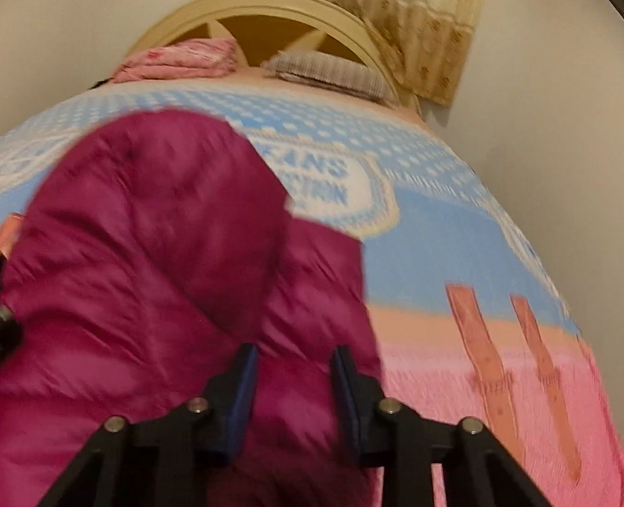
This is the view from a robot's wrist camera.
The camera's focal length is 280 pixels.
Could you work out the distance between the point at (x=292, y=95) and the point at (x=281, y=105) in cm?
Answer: 20.1
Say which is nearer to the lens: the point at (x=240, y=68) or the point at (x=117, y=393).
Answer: point at (x=117, y=393)
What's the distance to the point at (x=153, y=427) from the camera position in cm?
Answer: 5.7
